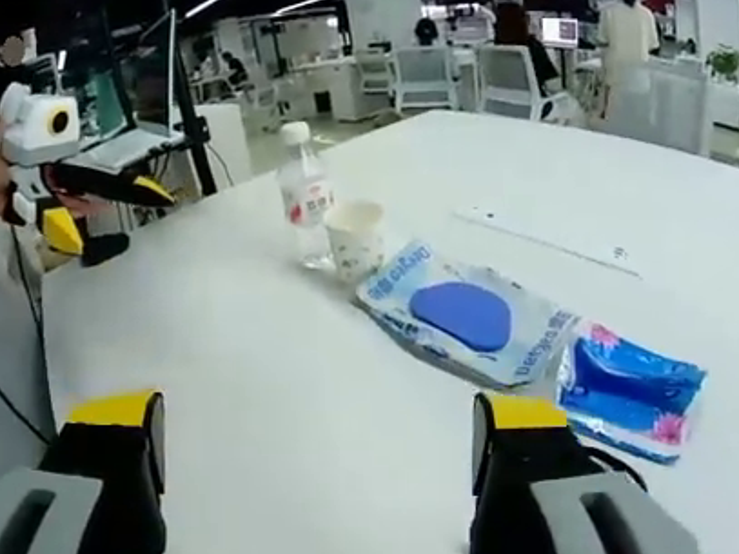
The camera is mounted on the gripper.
Q: Depth-wise, the surface at <93, 347> or the surface at <492, 178>: which comes first?
A: Out of the surface at <93, 347> and the surface at <492, 178>, closest to the camera is the surface at <93, 347>.
Q: Depth-wise, the surface at <147, 62> or the surface at <347, 91>: which comes first?
A: Out of the surface at <147, 62> and the surface at <347, 91>, closest to the camera is the surface at <147, 62>.
Q: Depth-wise, the surface at <427, 11> or the surface at <389, 320>: which comes first?
A: Out of the surface at <427, 11> and the surface at <389, 320>, closest to the camera is the surface at <389, 320>.
Q: How far is the surface at <389, 320> to the surface at <492, 178>?
A: The direct distance between the surface at <389, 320> and the surface at <492, 178> works out to 40.7 centimetres.
Q: Give the depth of the surface at <463, 366> relative to the camera.
A: Seen from the camera, the surface at <463, 366> lies at a depth of 31.6 centimetres.
